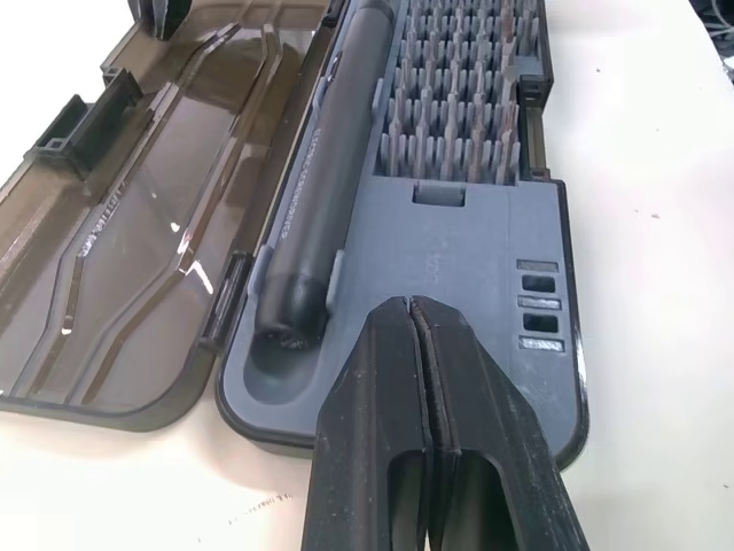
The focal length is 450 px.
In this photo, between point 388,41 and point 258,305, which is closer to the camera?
point 258,305

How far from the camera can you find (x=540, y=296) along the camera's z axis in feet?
0.348

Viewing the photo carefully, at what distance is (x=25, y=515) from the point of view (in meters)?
0.102

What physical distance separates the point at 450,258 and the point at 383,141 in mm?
45

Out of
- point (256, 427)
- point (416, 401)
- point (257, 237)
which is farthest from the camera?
point (257, 237)

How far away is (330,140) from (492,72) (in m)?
0.066

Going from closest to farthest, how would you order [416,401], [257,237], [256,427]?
1. [416,401]
2. [256,427]
3. [257,237]

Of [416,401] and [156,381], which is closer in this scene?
[416,401]

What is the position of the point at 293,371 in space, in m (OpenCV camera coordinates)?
(-0.016, 0.021, 0.101)

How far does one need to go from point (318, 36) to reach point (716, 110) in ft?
0.503

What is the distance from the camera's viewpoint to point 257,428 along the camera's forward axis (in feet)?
0.311

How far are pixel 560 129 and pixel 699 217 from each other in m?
0.053

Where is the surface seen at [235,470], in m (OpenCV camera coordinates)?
(-0.031, 0.045, 0.106)

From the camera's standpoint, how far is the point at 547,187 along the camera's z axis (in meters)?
0.124

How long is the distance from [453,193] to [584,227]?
0.150ft

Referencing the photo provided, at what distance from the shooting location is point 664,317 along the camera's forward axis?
0.122 meters

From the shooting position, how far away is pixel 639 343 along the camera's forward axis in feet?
0.389

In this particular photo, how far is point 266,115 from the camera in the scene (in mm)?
171

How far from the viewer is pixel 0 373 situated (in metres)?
0.119

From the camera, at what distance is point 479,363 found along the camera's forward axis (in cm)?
6.8

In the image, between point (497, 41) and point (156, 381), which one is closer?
point (156, 381)

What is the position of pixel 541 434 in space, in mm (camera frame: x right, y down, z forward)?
(24, 21, 61)

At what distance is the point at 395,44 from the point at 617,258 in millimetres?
104
